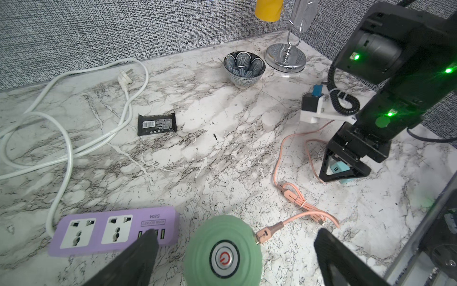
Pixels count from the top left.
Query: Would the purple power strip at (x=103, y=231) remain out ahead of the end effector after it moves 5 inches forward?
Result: No.
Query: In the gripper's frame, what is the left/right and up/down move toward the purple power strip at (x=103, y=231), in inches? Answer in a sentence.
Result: Aligning the claw with the purple power strip at (x=103, y=231) in the gripper's own frame takes 7.0 inches to the left and 4.3 inches down.
